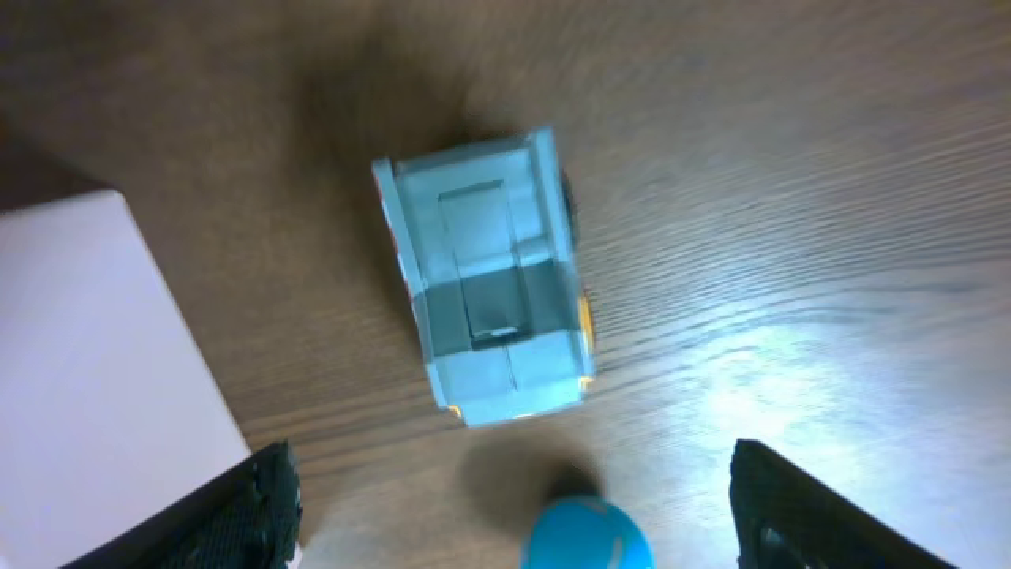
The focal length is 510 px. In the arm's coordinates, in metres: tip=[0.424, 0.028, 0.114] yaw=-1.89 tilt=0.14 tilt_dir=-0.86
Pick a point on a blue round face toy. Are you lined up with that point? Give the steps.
Blue round face toy: at (585, 536)
Going straight down, the gripper lands at: (489, 363)
Gap right in the picture ≈ 0.040 m
Gap up in the picture ≈ -0.101 m
Picture right, in the arm's axes = (cos(yaw), sin(yaw)) = (cos(-1.89), sin(-1.89)) = (-0.314, -0.949)
Picture up, in the arm's axes = (-sin(yaw), cos(yaw)) = (0.949, -0.314)
Move = gap right * picture right + gap up * picture up = 0.040 * (-0.314, -0.949) + (-0.101) * (0.949, -0.314) = (-0.108, -0.006) m
New position = tip + move = (0.424, 0.028) + (-0.108, -0.006) = (0.316, 0.022) m
Distance to move = sqrt((-0.108)^2 + (-0.006)^2) = 0.108 m
Lined up (within 0.02 m)? 0.108 >= 0.02, so no
